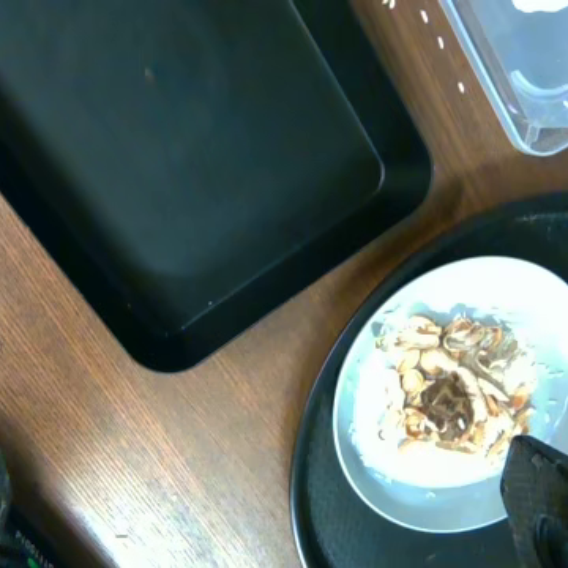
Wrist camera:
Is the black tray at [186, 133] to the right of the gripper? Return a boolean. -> false
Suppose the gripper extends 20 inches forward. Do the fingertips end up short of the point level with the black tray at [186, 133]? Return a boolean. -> false
